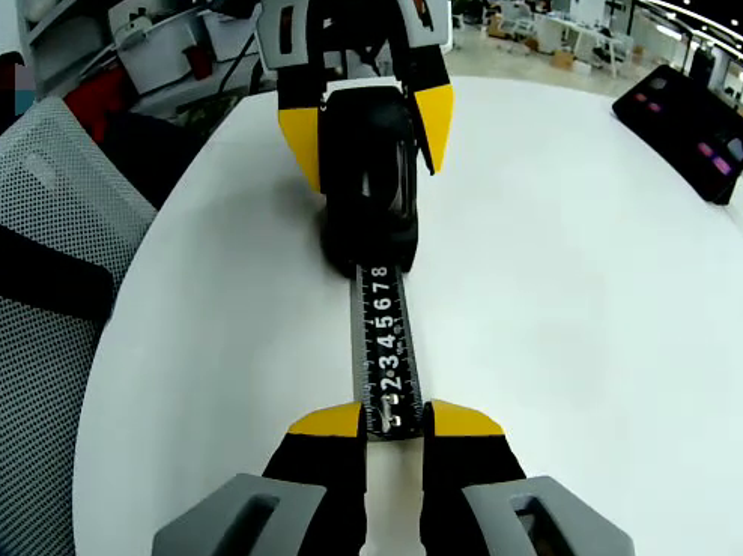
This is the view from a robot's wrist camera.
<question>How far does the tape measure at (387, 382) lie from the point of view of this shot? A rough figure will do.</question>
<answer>Maybe 12 centimeters.</answer>
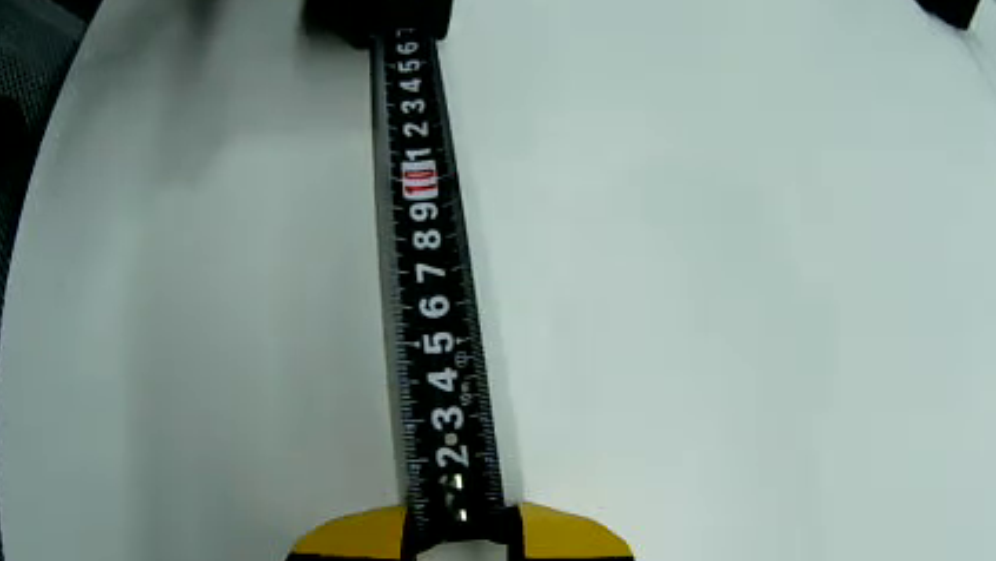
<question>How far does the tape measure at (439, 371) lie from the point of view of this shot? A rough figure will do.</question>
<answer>Maybe 12 centimeters.</answer>
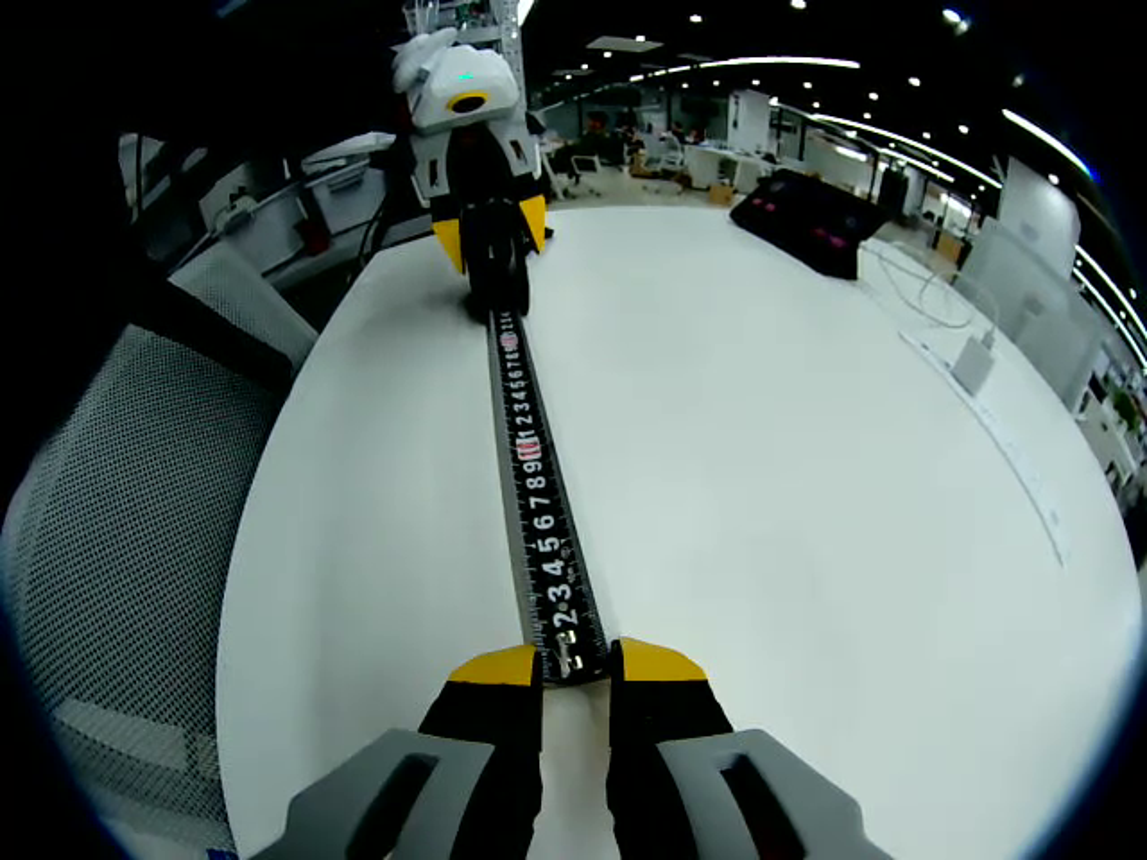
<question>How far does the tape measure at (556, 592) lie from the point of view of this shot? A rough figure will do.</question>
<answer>Maybe 13 centimeters.</answer>
